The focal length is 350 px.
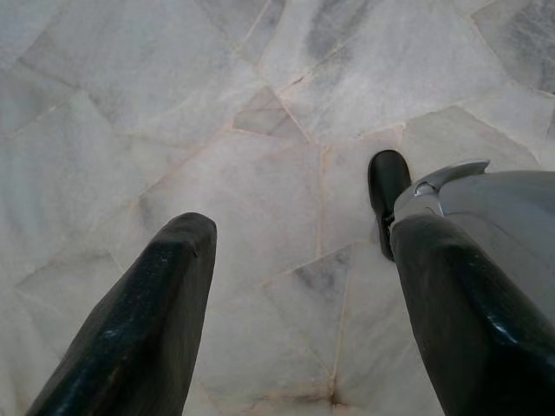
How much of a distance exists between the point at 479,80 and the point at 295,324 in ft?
1.77

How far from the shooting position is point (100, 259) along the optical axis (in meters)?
0.72

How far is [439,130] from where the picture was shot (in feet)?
1.96

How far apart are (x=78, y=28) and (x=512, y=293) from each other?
85.0 centimetres

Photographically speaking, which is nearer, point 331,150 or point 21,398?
point 331,150

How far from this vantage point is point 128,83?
67.5cm

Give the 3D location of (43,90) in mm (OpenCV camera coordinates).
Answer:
(-478, -242, 710)

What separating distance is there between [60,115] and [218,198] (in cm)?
37.4

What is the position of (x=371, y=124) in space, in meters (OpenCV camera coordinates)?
(0.162, -0.148, 0.611)

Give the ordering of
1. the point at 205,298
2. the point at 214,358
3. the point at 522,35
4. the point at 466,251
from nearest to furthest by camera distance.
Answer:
1. the point at 466,251
2. the point at 205,298
3. the point at 522,35
4. the point at 214,358

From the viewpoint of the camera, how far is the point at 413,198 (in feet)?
1.14

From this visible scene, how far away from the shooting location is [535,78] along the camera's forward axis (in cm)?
57.4

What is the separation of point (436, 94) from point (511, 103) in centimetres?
12.1

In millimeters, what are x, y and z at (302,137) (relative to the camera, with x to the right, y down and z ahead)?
(42, -129, 630)

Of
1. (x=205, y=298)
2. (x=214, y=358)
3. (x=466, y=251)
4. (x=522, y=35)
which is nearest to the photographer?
(x=466, y=251)

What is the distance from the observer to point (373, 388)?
2.136 ft

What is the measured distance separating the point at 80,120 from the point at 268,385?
0.65 meters

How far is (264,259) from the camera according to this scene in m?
0.66

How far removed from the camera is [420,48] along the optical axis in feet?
1.95

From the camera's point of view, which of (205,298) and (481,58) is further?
(481,58)

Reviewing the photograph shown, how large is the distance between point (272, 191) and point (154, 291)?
58.5 cm

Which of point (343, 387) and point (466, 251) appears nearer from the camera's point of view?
point (466, 251)

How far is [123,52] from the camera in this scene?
67.3cm
